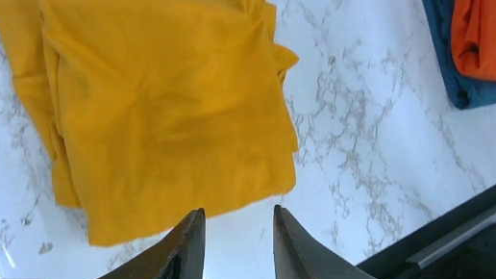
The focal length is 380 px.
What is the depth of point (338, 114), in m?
0.42
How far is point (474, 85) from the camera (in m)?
0.49
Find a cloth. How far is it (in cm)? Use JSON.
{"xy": [150, 67], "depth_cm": 29.7}
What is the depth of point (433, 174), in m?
0.49
